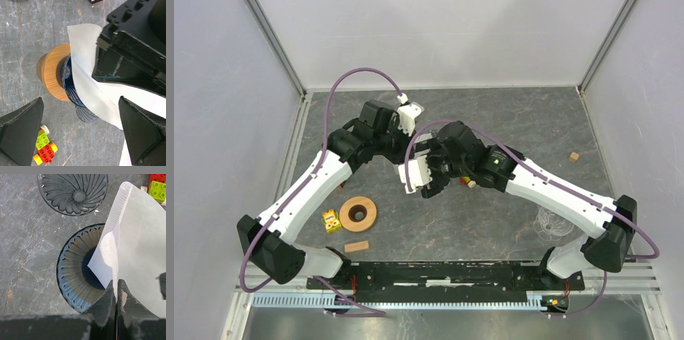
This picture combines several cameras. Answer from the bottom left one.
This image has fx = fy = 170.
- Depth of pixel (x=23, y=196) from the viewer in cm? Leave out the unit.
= 37.8
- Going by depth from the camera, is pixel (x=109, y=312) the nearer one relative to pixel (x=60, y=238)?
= Yes
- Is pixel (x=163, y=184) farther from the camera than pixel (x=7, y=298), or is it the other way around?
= pixel (x=7, y=298)
